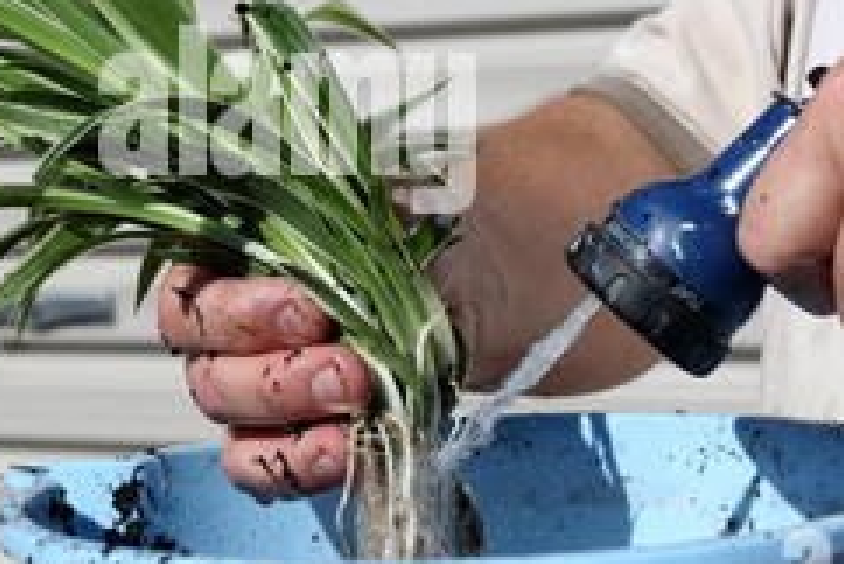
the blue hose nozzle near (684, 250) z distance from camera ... 99.7 centimetres
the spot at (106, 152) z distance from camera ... 107.4 centimetres
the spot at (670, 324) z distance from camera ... 99.8 centimetres
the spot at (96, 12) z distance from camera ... 106.2 centimetres
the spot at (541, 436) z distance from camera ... 109.0 centimetres
